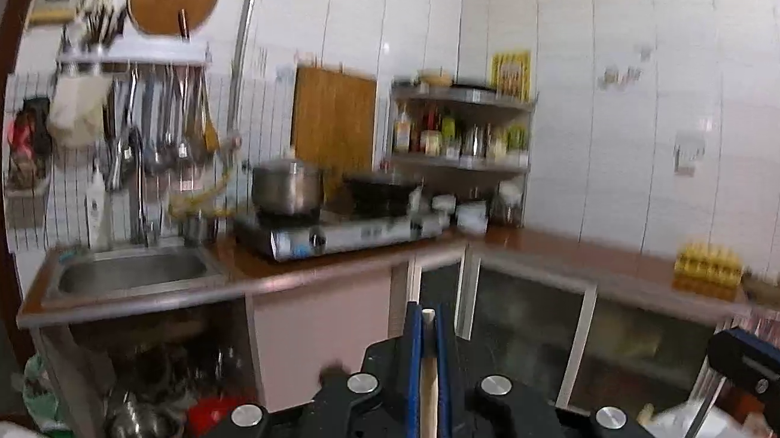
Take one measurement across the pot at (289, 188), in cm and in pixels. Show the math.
Real size ≈ 17.6 cm
Edges: (287, 158), (287, 215)
Apparent size = 215 − 158 = 57 px
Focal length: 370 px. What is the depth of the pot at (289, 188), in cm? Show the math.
Depth = focal length × real size / apparent size = 370 × 17.6 / 57 = 114.2 cm
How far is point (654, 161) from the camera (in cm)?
145.5
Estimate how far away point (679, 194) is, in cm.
138.8
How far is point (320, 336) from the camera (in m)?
1.087
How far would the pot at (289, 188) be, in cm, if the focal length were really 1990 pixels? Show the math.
Depth = focal length × real size / apparent size = 1990 × 17.6 / 57 = 614.5 cm
